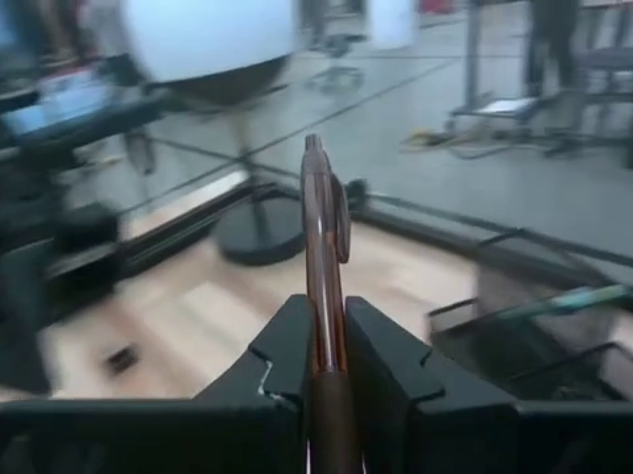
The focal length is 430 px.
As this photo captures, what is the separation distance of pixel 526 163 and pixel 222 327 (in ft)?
9.201

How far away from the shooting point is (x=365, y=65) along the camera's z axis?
4632mm

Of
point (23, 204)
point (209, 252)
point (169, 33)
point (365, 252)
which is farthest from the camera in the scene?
point (209, 252)

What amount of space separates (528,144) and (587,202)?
0.870m

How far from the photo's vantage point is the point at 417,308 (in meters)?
0.478

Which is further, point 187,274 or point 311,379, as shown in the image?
point 187,274

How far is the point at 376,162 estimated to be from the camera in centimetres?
316.5

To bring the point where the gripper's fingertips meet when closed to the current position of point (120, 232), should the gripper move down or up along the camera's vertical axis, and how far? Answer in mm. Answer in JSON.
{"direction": "up", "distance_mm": 22}

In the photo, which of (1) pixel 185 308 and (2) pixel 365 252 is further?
(2) pixel 365 252

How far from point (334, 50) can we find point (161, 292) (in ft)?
15.642

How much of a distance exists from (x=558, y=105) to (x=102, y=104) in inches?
122.30

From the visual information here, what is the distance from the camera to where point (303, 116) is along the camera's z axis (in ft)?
14.052

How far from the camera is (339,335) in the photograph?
0.091 m

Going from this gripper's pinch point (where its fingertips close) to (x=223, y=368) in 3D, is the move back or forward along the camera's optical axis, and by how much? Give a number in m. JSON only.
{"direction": "forward", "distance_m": 0.327}

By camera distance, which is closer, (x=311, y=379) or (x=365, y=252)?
(x=311, y=379)

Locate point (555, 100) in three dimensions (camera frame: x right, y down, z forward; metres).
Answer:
(1.663, -0.952, 3.093)

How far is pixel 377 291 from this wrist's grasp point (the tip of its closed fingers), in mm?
412

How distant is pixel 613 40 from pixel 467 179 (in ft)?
4.143

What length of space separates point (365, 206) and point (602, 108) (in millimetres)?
2995

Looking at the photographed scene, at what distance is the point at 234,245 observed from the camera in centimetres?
59.5

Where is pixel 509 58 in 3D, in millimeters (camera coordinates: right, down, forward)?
(1486, -1381, 3407)

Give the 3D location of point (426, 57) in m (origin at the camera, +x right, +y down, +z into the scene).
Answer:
(1.055, -1.738, 4.212)

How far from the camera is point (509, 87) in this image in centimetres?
345.9

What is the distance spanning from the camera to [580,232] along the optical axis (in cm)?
211.6

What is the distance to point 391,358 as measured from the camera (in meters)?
0.072

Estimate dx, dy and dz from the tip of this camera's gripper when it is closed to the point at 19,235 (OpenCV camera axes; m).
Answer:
(-0.172, -0.020, 0.121)

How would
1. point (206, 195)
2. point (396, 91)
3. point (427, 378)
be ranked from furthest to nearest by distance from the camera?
point (396, 91)
point (206, 195)
point (427, 378)
